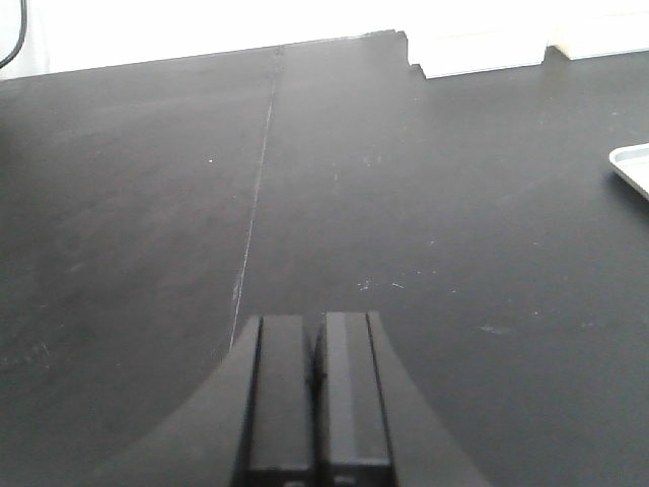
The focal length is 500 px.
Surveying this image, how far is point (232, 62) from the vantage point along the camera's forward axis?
0.723m

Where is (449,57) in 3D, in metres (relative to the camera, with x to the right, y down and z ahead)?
(0.151, -0.184, 0.561)

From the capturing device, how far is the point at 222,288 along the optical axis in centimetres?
33.5

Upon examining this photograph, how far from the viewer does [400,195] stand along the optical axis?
0.396 metres

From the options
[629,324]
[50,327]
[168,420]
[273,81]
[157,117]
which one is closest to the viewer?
[168,420]

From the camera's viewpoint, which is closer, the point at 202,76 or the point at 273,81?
the point at 273,81

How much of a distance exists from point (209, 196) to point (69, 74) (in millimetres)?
490

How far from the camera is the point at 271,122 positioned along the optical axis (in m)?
0.541

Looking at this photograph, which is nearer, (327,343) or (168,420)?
(168,420)

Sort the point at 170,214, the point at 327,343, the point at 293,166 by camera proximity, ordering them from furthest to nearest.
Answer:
the point at 293,166 > the point at 170,214 > the point at 327,343

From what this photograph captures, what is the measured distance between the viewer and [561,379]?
0.820 ft

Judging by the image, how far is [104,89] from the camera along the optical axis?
69.6cm

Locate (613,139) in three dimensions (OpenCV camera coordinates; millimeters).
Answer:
(249, -68, 421)

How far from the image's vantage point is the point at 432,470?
6.7cm

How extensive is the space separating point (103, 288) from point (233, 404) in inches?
11.92

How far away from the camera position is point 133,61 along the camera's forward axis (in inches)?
30.68

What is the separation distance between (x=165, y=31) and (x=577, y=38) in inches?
21.91

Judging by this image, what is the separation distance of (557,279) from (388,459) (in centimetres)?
27.0

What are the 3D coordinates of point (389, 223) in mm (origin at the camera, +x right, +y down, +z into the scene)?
(55, 2, 368)

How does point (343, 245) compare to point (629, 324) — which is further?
point (343, 245)

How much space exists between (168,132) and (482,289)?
38.8 centimetres

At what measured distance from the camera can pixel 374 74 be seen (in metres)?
0.614

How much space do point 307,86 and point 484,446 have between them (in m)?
0.475
